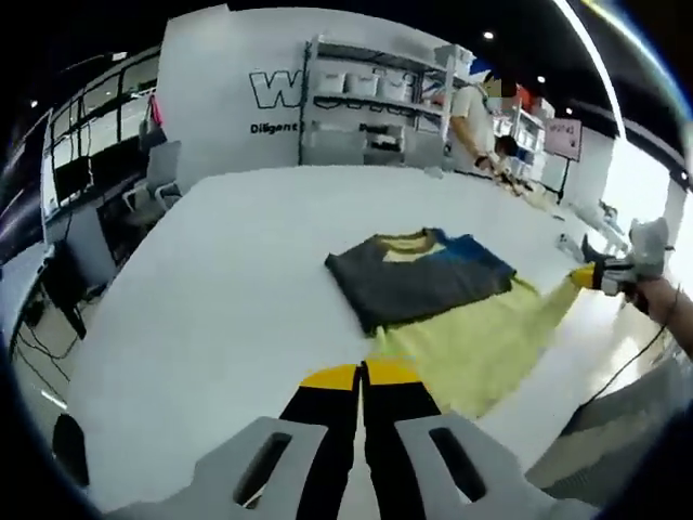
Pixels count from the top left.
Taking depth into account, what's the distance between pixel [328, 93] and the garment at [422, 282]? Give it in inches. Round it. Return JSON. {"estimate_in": 81}
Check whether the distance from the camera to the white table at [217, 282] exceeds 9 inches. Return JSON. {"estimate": true}
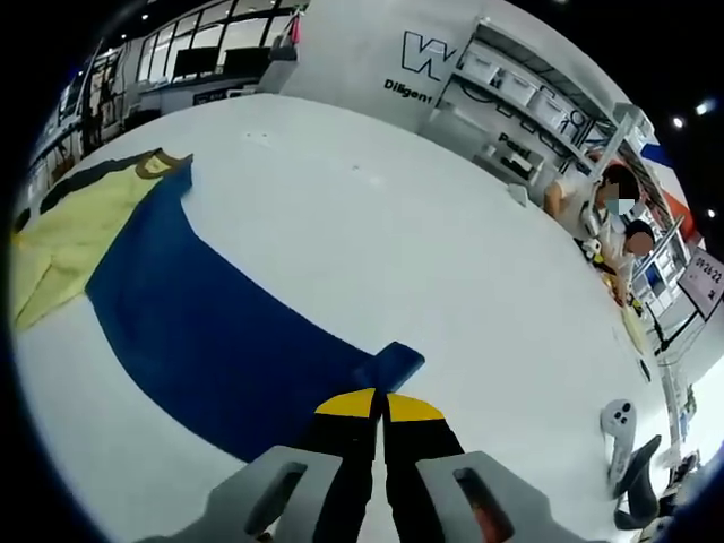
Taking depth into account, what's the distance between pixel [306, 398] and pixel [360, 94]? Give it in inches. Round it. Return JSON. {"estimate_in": 107}
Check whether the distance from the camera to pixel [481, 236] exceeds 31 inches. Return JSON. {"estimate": false}
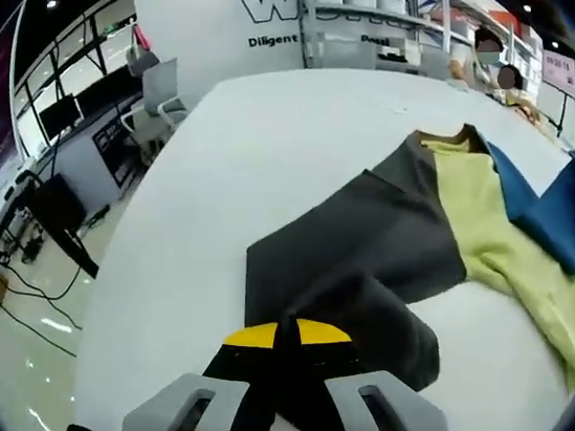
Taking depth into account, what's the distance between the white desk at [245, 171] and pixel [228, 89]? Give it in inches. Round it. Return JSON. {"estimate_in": 22}
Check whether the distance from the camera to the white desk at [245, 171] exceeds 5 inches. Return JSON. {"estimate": true}
